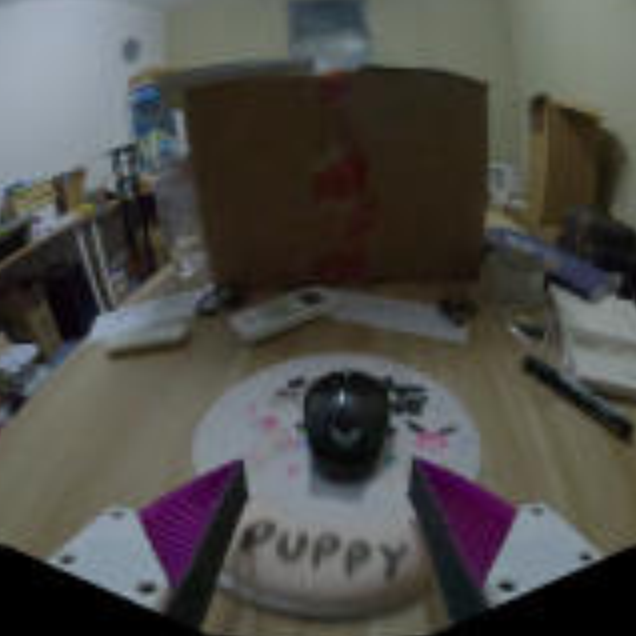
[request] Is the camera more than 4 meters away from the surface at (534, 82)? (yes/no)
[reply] No.
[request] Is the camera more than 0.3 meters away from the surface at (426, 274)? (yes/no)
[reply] Yes.
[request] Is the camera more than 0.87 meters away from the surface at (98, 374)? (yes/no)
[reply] No.
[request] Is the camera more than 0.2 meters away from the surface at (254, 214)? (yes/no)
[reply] Yes.
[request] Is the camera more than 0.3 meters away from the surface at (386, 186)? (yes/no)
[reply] Yes.
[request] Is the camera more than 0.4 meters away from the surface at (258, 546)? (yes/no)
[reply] No.
